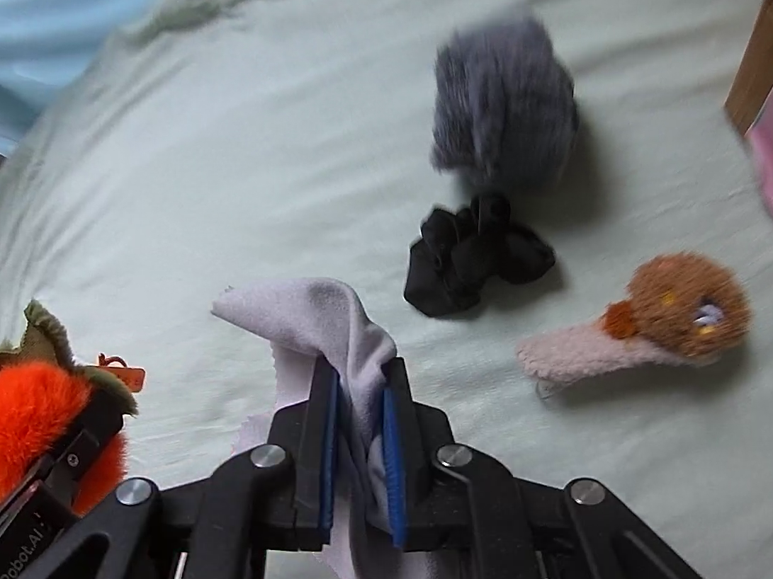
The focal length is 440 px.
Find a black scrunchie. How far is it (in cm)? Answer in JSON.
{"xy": [470, 257], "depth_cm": 22.6}
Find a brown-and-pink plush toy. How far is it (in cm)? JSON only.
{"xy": [659, 326], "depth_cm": 15.6}
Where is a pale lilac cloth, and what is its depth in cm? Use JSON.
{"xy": [312, 323], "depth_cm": 13.3}
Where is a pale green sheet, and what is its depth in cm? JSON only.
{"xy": [212, 146], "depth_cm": 36.3}
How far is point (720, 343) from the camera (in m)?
0.139
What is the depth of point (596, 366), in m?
0.175
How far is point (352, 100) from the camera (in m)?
0.310
